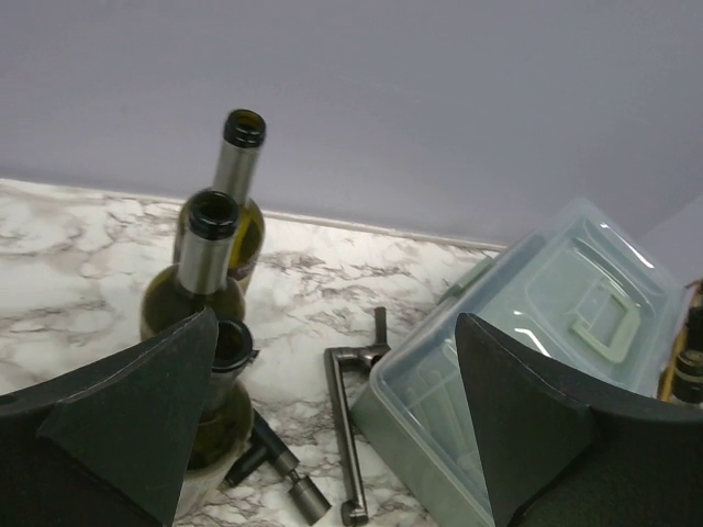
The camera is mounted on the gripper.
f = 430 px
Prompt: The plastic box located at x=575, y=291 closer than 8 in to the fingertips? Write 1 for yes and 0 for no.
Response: 0

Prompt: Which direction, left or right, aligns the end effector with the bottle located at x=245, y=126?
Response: left

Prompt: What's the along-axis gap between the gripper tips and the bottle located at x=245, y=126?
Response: about 7.0 in

